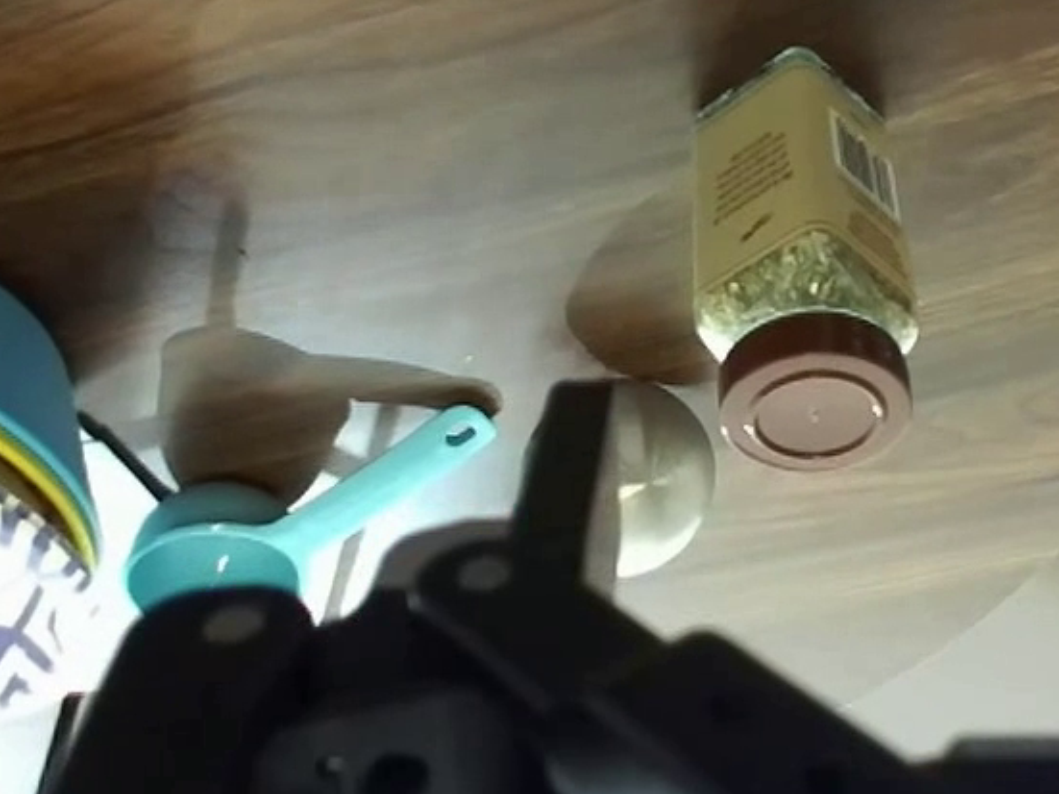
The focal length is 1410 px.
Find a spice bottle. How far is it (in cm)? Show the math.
Position in the image: (800, 245)
Edge pixels: (697, 275), (904, 245)
Apparent size = √((904 - 697)² + (275 - 245)²) = 209 px
Real size ≈ 5.2 cm
Depth = focal length · real size / apparent size = 1410 · 5.2 / 209 = 35.1 cm
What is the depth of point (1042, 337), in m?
0.465
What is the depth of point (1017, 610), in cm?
144.7
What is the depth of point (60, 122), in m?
0.389
